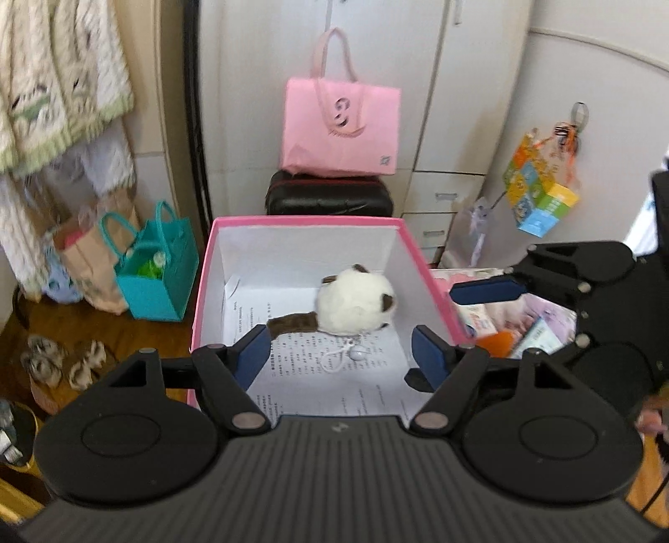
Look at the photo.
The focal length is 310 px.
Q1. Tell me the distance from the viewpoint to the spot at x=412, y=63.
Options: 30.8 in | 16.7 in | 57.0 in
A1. 30.8 in

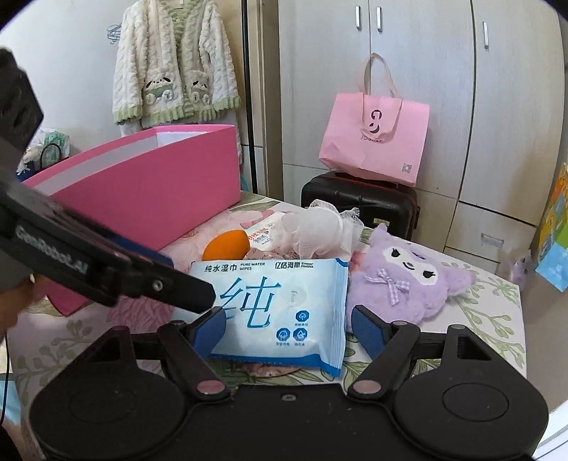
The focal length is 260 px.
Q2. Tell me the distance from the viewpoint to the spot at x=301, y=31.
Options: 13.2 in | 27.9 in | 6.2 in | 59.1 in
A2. 27.9 in

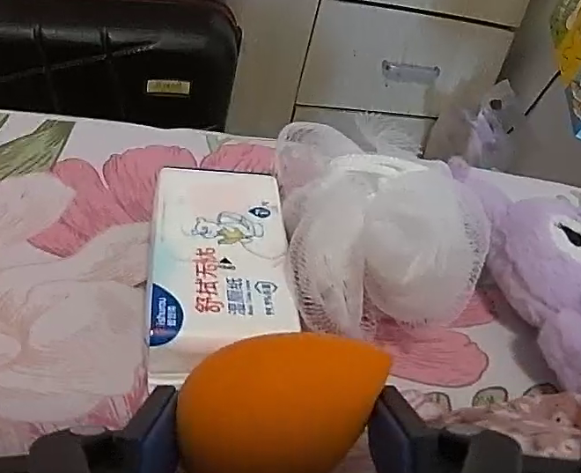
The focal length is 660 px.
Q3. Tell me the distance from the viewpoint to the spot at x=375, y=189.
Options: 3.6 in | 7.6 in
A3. 7.6 in

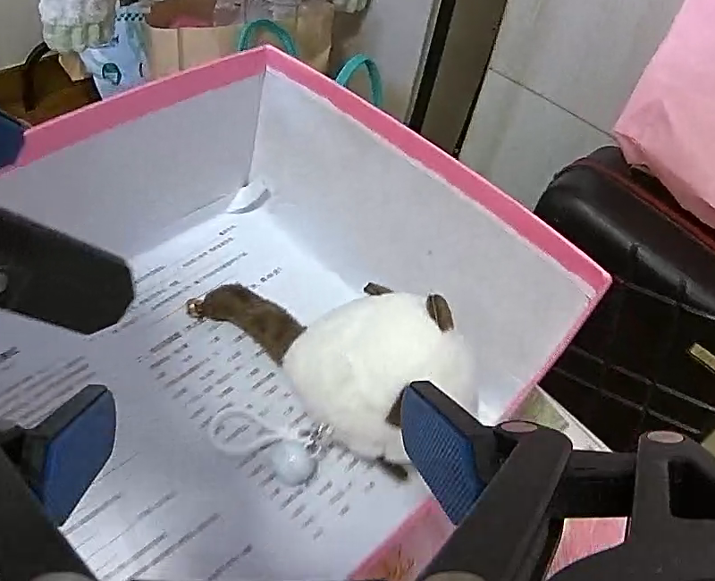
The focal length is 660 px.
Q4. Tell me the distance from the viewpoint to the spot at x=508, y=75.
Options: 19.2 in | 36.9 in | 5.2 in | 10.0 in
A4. 36.9 in

